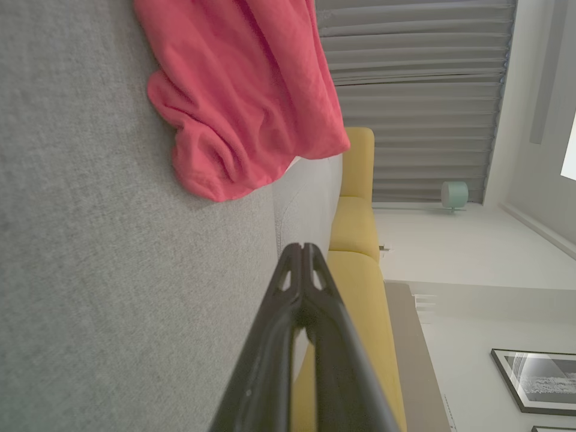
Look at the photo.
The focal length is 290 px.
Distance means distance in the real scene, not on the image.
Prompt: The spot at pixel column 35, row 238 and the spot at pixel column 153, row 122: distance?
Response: ~81 mm

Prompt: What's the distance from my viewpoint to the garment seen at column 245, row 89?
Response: ~181 mm

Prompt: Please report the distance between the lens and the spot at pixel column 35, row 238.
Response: ~104 mm

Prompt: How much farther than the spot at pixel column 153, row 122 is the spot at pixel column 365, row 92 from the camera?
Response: ~3257 mm

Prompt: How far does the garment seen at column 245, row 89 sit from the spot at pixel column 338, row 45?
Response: ~3676 mm

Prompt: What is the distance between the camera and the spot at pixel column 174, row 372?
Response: ~175 mm

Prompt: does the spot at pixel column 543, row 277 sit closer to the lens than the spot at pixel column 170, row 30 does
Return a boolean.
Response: False

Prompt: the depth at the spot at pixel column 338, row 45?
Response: ~3314 mm

